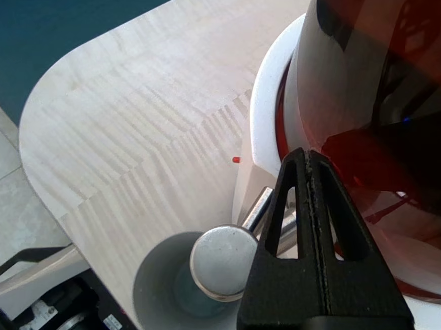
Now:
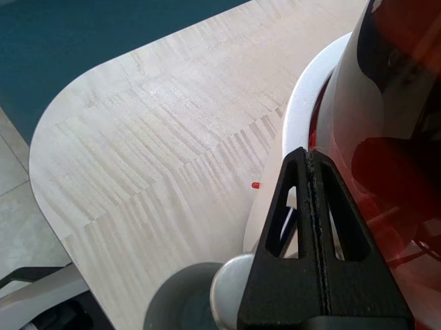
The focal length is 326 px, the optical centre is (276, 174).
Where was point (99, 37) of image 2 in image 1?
[81, 15]
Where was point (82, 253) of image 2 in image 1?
[78, 231]
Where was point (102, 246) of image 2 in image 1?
[97, 223]
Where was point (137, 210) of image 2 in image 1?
[128, 188]
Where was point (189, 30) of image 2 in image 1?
[168, 5]
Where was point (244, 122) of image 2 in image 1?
[228, 97]
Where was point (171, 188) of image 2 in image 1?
[160, 165]
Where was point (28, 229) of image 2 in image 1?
[29, 212]
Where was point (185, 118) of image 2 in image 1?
[169, 95]
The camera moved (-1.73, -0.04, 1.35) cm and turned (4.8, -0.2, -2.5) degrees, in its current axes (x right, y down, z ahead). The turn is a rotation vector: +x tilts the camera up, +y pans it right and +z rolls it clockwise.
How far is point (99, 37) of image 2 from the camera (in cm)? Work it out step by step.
Same point in image 1: (81, 15)
Lens distortion: small
Corrected for the turn = (81, 15) rotated by (-4.8, 0.2, 2.5) degrees = (96, 40)
Parallax in x = 96 - 99 = -3 px, too small to triangulate
Depth ≈ 82.7 cm
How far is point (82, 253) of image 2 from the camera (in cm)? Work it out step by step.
Same point in image 1: (78, 231)
Lens distortion: small
Corrected for the turn = (78, 231) rotated by (-4.8, 0.2, 2.5) degrees = (73, 251)
Parallax in x = 73 - 82 = -9 px, too small to triangulate
Depth ≈ 33.5 cm
